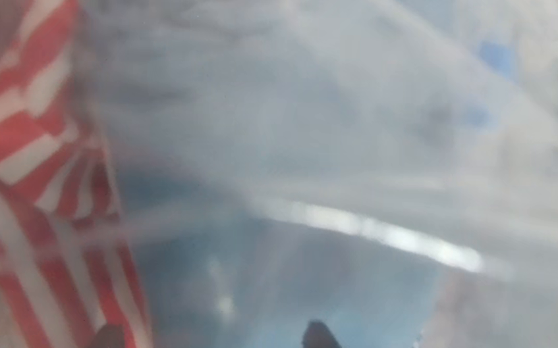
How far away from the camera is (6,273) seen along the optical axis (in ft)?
0.360

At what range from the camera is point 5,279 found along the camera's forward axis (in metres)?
0.110

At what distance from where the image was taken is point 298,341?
6.88 inches

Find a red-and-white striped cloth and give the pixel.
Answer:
[26, 85]

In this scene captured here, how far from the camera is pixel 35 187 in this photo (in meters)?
0.111
